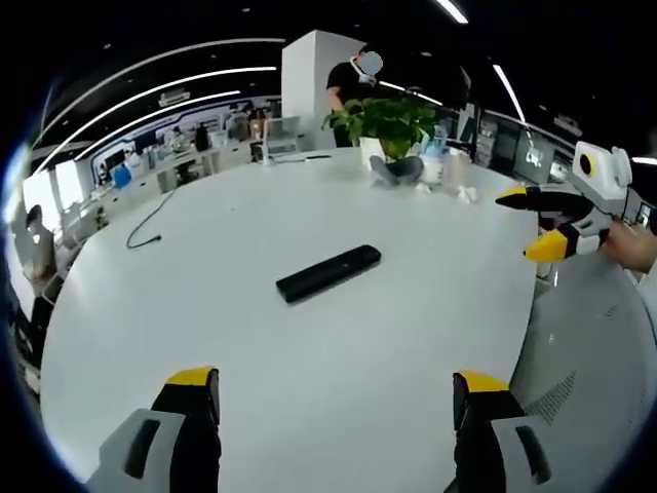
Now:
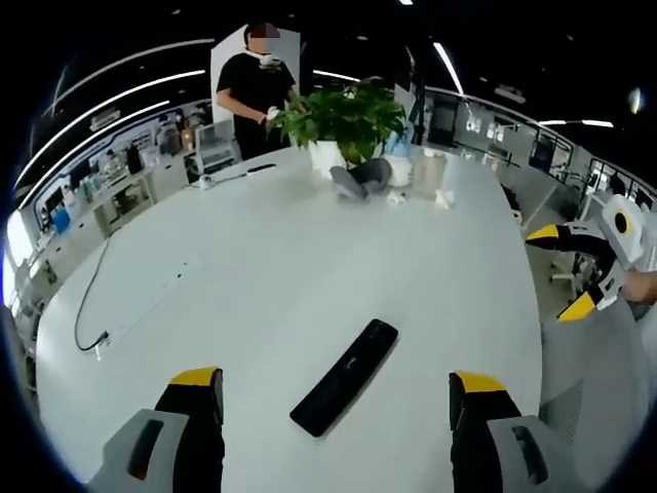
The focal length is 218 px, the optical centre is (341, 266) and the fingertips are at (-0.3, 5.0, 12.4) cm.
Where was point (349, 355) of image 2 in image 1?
[343, 260]
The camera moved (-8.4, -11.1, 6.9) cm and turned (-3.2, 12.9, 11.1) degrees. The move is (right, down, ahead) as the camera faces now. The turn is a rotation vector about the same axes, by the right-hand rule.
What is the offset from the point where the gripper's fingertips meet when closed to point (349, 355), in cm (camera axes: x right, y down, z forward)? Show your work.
Match in image 1: (343, 260)
Lens distortion: small
Corrected for the turn = (343, 260) rotated by (3.2, -12.9, -11.1) degrees = (291, 252)
Shift in y = 252 - 355 = -103 px
Pixels from centre = 252 - 266 = -14 px
Depth = (focal length · move down - pixels from centre · move ahead) / shift = (218 · (-11.1) - (-14) · 6.9) / (-103) = (-2419.8 - (-96.6)) / (-103) = -2323.2 / (-103) = 22.6 cm
Right of the camera ≈ 0.8 cm
Down from the camera ≈ 9.8 cm
Offset = (right, down, depth) - fingertips = (0.8, 9.8, 22.6) - (-0.3, 5.0, 12.4) = (1.1, 4.8, 10.2) cm
Between the fingers? no
